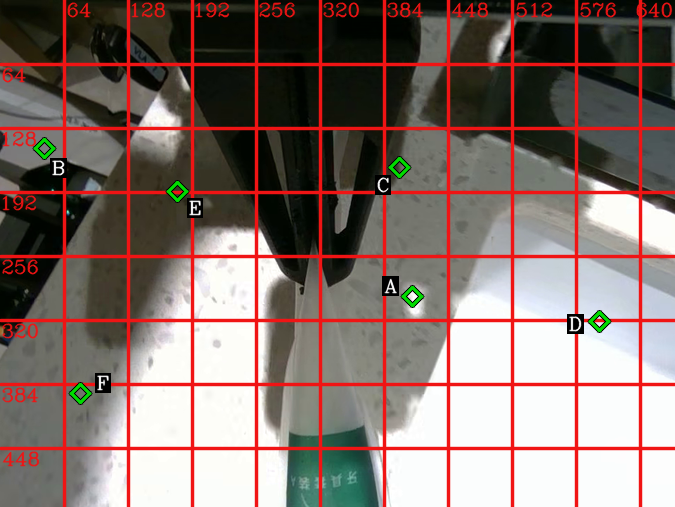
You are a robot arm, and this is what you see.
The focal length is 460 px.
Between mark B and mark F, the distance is 0.817 metres.
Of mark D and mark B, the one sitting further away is mark B.
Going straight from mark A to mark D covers 0.059 metres.
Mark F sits 0.146 metres from the camera.
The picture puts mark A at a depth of 0.147 metres.
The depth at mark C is 0.157 metres.
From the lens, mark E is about 0.159 metres away.
